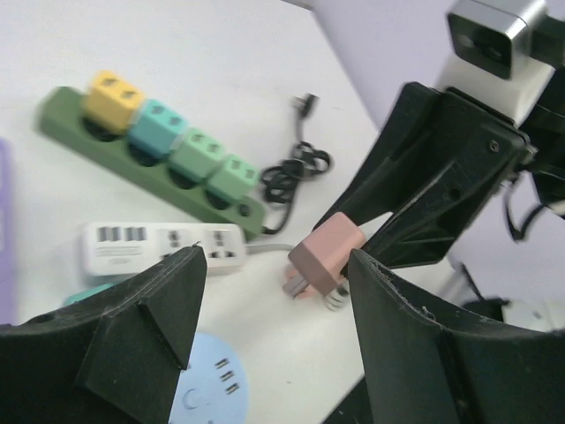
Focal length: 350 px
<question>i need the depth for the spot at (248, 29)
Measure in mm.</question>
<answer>623 mm</answer>
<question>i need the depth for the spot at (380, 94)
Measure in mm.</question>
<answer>802 mm</answer>
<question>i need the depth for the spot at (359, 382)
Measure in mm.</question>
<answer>446 mm</answer>
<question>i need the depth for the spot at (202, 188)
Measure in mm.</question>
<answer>377 mm</answer>
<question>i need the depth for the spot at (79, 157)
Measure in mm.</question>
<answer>334 mm</answer>
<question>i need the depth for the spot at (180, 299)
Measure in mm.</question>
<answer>116 mm</answer>
